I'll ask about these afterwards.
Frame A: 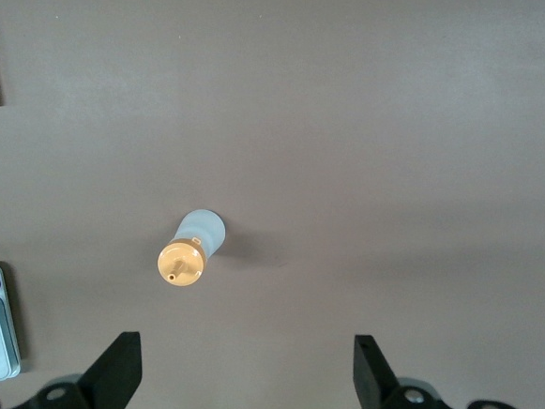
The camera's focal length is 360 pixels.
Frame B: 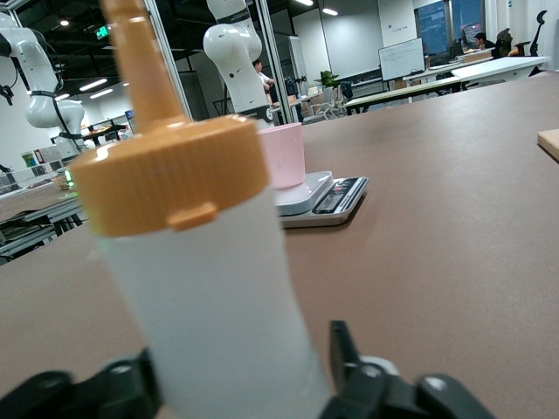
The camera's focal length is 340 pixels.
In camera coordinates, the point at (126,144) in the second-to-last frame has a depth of 21.6 in.
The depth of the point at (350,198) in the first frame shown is 22.0 in.
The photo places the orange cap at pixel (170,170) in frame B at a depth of 3.3 in.
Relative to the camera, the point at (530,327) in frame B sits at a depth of 7.8 in.
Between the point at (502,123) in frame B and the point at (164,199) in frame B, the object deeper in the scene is the point at (502,123) in frame B.
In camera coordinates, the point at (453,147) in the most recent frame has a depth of 24.4 in.
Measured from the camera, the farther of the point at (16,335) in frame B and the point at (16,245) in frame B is the point at (16,245) in frame B.
